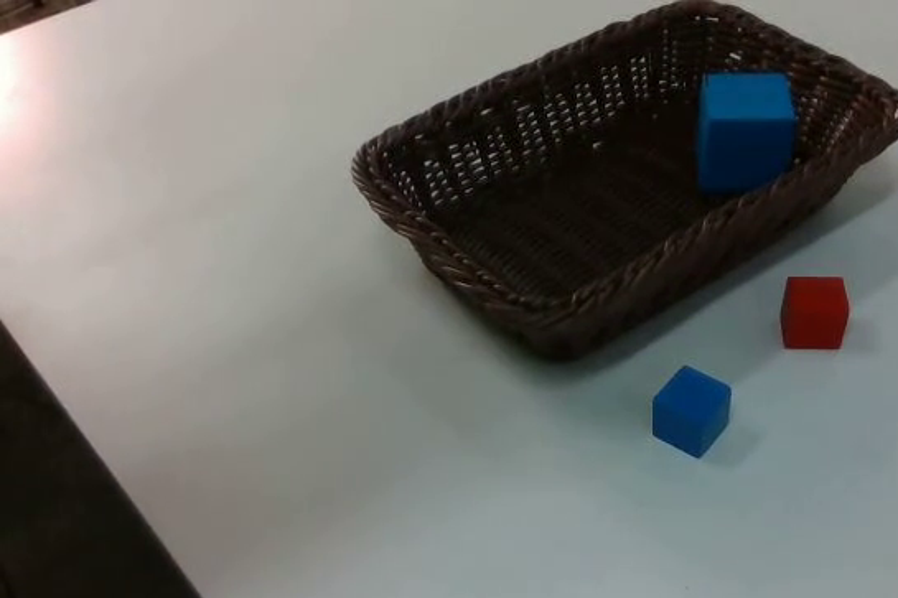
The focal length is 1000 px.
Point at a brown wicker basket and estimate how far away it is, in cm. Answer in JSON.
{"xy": [544, 193], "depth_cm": 63.5}
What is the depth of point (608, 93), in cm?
65.6
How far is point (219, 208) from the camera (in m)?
0.653
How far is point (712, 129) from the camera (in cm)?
58.4
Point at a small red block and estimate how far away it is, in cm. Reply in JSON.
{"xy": [814, 313], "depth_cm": 53.1}
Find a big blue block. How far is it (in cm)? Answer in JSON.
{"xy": [745, 139], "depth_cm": 58.8}
